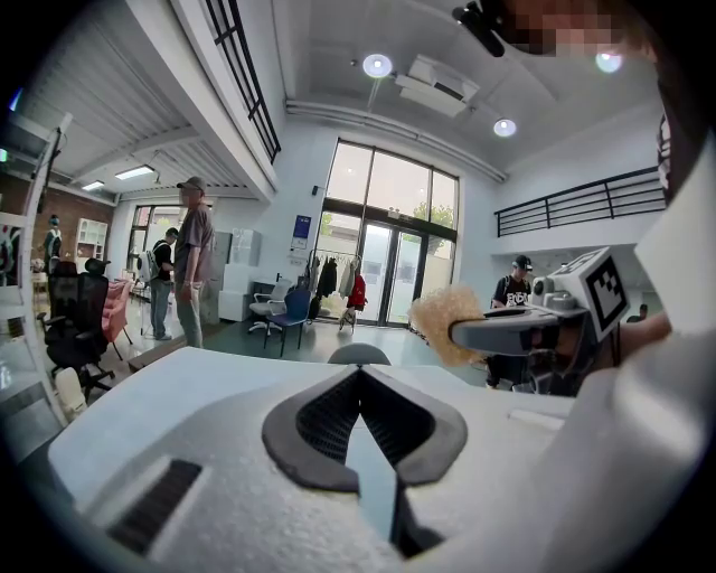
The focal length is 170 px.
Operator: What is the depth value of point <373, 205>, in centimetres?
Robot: 382.3 cm
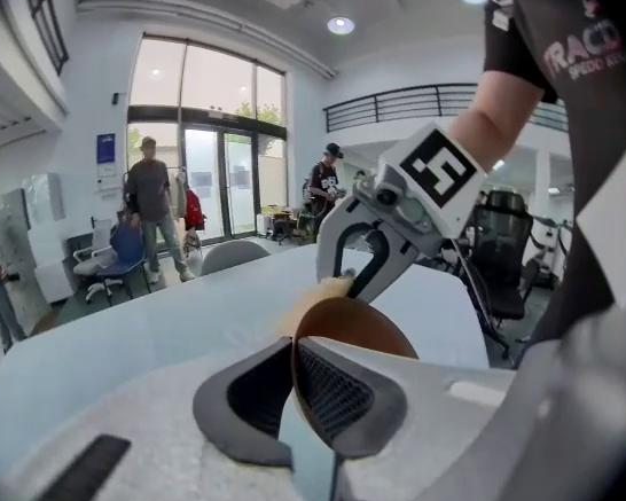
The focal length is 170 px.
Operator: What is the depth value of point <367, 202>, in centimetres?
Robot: 16.1 cm
